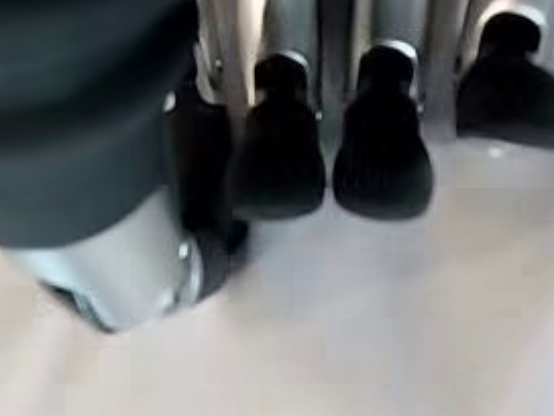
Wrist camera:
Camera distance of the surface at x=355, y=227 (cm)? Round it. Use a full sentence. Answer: The depth of the surface at x=355, y=227 is 15 centimetres.
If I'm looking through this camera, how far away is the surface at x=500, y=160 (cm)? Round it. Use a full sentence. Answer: Along the camera's viewing axis, the surface at x=500, y=160 is 14 centimetres out.
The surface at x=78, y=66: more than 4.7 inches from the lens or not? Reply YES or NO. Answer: NO
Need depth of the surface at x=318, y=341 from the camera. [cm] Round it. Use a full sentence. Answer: The distance from the camera to the surface at x=318, y=341 is 15 centimetres.
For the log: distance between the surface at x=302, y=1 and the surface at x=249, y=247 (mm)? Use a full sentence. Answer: From the surface at x=302, y=1 to the surface at x=249, y=247 it is 68 millimetres.
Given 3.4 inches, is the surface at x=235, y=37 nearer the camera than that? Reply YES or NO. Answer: NO
